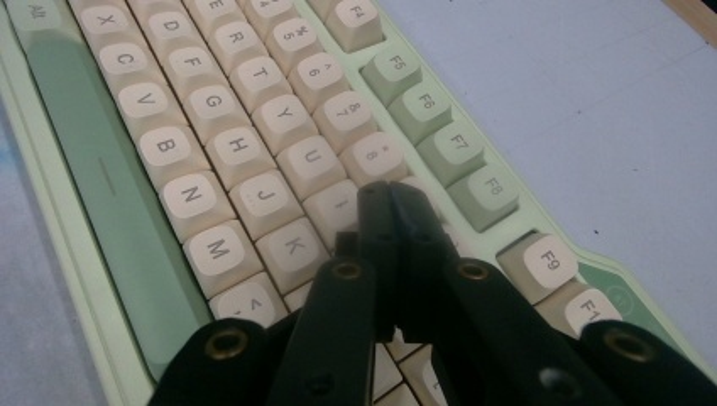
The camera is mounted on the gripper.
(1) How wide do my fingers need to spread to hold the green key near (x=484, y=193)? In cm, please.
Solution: 1.9 cm.
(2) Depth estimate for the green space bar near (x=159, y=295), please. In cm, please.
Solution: 9.6 cm.
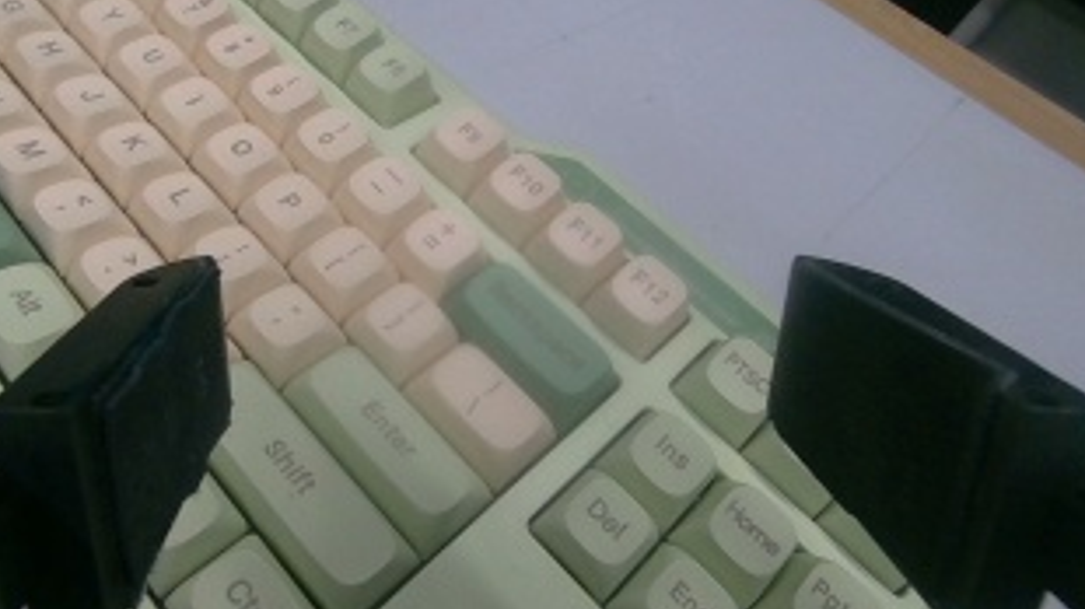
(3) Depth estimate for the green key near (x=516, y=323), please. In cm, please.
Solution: 15.7 cm.
